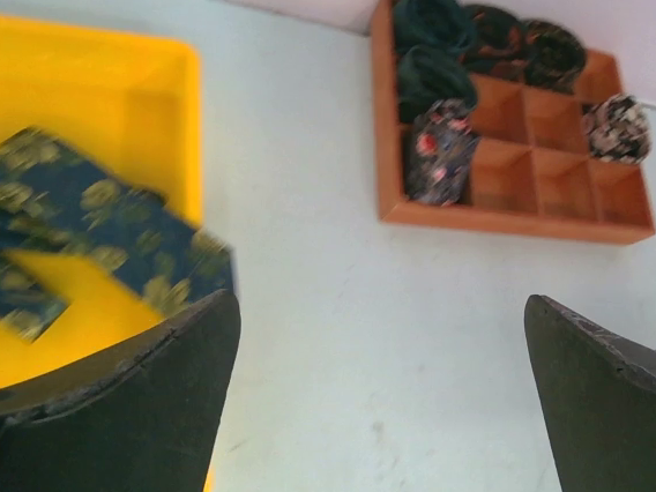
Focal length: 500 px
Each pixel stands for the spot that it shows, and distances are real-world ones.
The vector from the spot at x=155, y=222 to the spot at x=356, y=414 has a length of 23.5 cm.
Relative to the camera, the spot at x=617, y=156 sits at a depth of 57.1 cm.
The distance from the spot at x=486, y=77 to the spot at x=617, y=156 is 19.1 cm.
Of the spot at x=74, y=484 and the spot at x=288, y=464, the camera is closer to the spot at x=74, y=484.
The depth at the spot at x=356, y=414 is 44.5 cm.
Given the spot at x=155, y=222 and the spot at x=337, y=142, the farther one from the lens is the spot at x=337, y=142.
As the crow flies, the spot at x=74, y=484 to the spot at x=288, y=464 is 37.1 cm.
